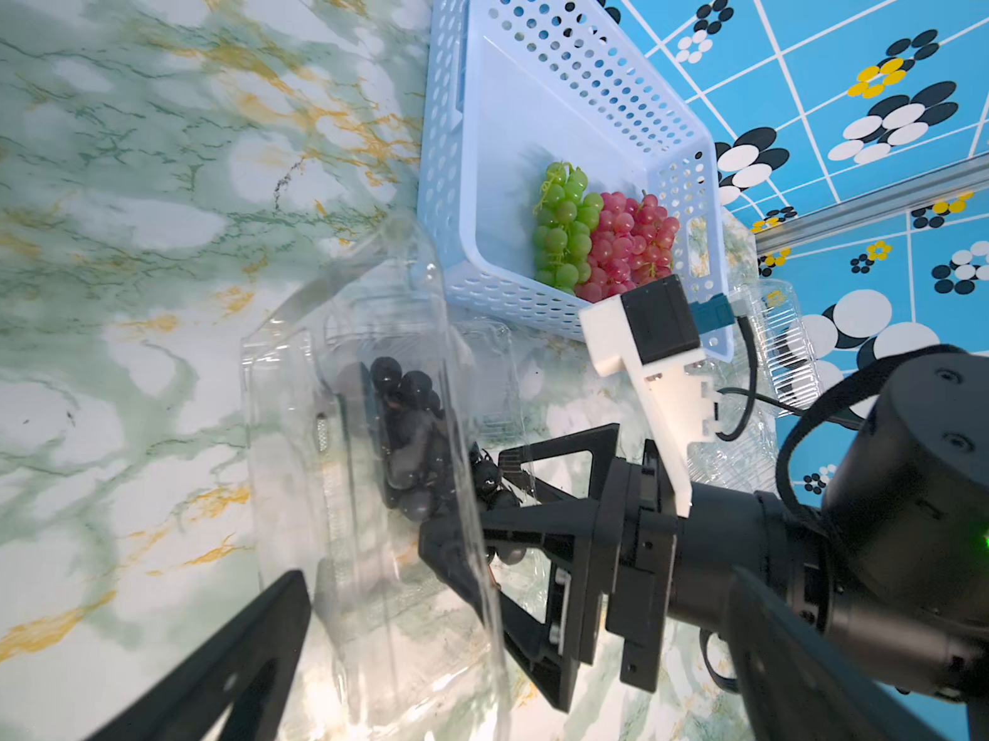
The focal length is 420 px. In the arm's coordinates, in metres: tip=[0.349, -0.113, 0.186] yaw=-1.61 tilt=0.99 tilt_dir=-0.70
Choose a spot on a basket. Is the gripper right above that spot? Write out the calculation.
Basket: pixel (547, 89)
Going straight down, the gripper lands at: (279, 524)
Gap right in the picture ≈ 0.197 m
Gap up in the picture ≈ 0.373 m
Picture right, in the arm's axes = (cos(yaw), sin(yaw)) = (cos(-1.61), sin(-1.61)) = (-0.039, -0.999)
Picture up, in the arm's axes = (-sin(yaw), cos(yaw)) = (0.999, -0.039)
Move = gap right * picture right + gap up * picture up = 0.197 * (-0.039, -0.999) + 0.373 * (0.999, -0.039) = (0.365, -0.211) m
Target = tip + move = (0.349, -0.113) + (0.365, -0.211) = (0.714, -0.324) m
Distance to move = sqrt(0.365^2 + (-0.211)^2) = 0.422 m
Lined up (within 0.02 m)? 0.422 >= 0.02, so no
